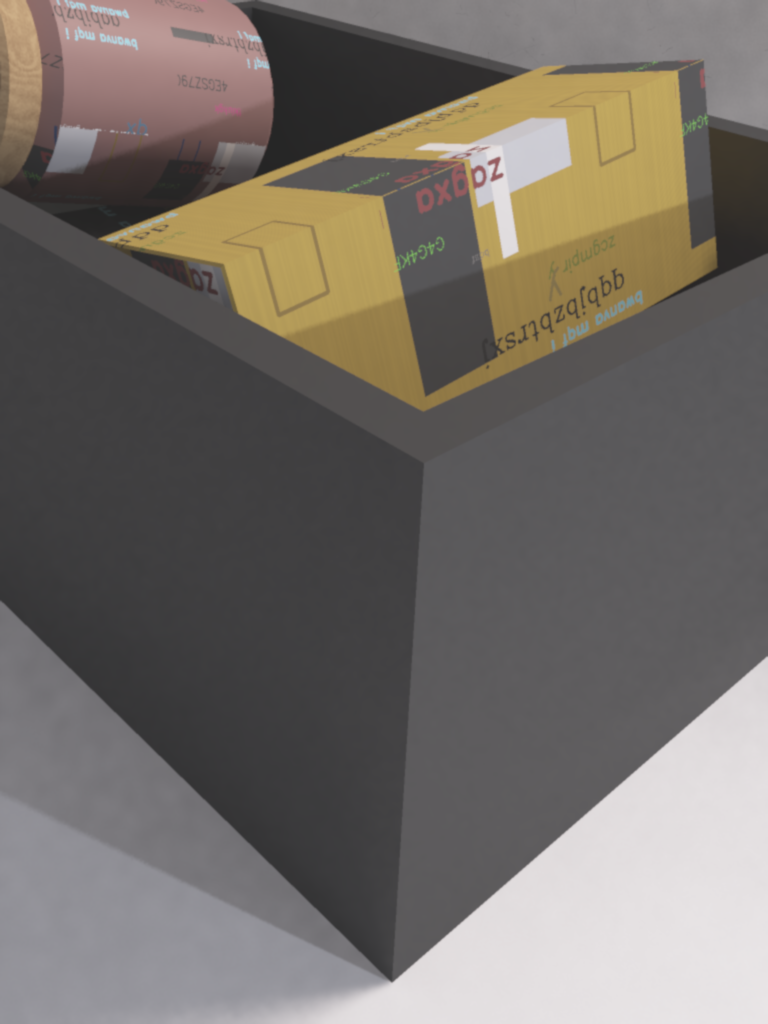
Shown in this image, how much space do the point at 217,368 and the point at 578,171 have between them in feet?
0.505

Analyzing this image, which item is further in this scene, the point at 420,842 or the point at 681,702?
the point at 681,702

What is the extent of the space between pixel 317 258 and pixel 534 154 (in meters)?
0.083

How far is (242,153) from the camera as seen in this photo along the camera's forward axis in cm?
43.7

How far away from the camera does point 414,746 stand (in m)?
0.253

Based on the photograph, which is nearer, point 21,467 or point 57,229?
point 57,229

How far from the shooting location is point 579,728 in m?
0.318

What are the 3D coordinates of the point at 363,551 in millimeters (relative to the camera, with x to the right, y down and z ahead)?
(-4, 8, 233)

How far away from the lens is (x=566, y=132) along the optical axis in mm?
333

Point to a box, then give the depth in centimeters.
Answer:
(465,228), 31.9 centimeters

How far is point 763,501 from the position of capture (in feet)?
1.126

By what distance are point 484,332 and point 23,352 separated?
138 millimetres

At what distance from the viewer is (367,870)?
288 mm

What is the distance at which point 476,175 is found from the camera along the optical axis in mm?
316

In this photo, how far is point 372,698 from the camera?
0.253 metres

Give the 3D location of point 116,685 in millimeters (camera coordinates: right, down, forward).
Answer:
(-91, 59, 374)

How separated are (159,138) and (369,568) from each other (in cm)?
24.2

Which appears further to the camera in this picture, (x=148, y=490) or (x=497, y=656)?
(x=148, y=490)
